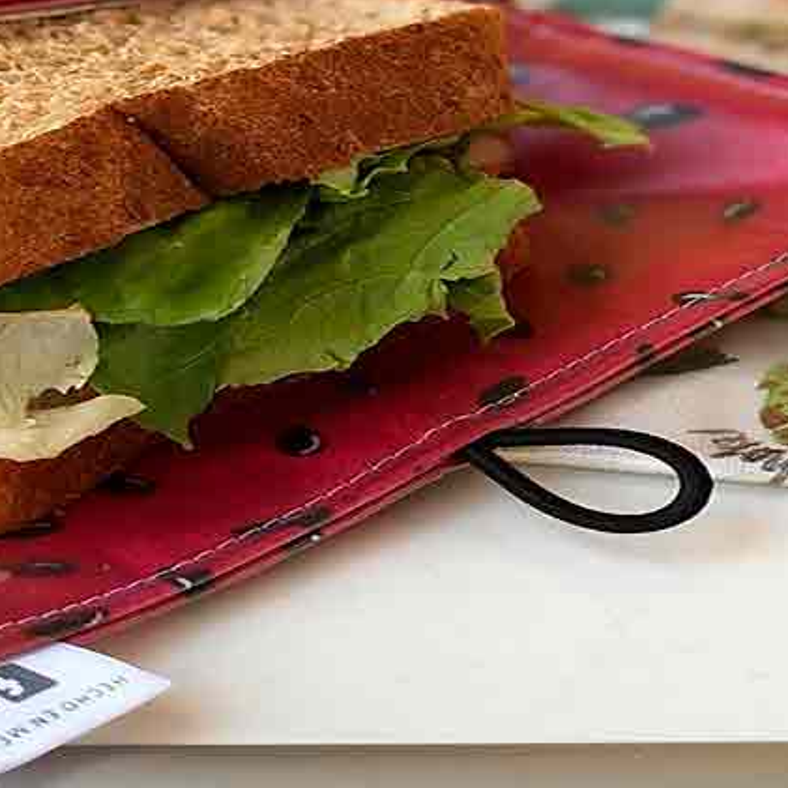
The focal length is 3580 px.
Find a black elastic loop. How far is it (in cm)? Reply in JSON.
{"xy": [609, 440], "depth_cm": 39.7}
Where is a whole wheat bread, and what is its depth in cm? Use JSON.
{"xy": [30, 148], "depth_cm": 39.1}
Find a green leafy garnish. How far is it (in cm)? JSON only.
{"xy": [133, 287], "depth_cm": 39.8}
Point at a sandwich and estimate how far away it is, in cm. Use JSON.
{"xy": [32, 253], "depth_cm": 38.8}
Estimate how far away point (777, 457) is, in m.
0.401
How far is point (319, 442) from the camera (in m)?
0.406
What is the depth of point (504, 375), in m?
0.415
